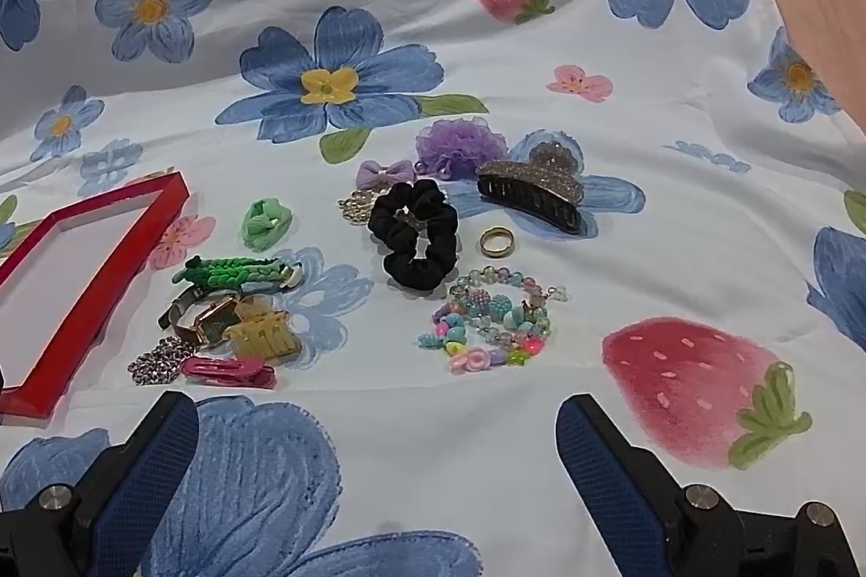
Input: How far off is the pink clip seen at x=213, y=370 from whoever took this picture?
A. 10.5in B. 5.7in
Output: A
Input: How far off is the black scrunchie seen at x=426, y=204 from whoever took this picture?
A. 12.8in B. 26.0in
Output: A
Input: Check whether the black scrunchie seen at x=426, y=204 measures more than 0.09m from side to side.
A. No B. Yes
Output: A
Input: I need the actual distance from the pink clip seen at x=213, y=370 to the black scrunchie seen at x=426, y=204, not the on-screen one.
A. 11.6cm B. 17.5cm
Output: B
